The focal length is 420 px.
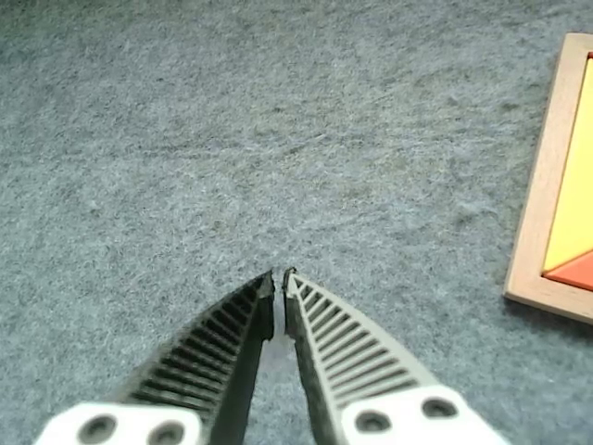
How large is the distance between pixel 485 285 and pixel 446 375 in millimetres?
37

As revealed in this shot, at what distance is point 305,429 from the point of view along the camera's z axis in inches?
6.16

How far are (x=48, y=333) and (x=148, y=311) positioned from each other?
0.053 metres

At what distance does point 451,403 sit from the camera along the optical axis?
0.076 m

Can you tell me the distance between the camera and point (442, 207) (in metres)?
0.175

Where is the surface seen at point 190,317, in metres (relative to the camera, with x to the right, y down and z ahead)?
(-0.047, 0.042, 0.185)

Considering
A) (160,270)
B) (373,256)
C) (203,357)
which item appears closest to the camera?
(203,357)

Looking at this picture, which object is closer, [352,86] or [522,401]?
[522,401]

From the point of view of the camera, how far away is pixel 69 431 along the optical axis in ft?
0.229

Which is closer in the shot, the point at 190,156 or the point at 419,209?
the point at 419,209

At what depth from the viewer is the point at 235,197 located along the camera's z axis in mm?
202

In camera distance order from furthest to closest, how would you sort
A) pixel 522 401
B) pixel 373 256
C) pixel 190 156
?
1. pixel 190 156
2. pixel 373 256
3. pixel 522 401

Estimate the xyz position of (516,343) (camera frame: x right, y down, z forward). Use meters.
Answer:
(0.079, 0.043, 0.150)

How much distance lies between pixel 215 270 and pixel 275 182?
0.050 m

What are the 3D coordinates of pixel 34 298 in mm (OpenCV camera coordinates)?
(-131, 38, 209)

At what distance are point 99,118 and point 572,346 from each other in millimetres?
255

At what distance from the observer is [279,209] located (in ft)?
0.634

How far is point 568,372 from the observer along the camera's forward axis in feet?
0.469

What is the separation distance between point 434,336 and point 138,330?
127 mm

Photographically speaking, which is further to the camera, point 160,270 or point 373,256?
point 160,270

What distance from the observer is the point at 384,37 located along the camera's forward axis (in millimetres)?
215

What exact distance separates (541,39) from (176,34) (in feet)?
0.648

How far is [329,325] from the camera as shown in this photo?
0.102m
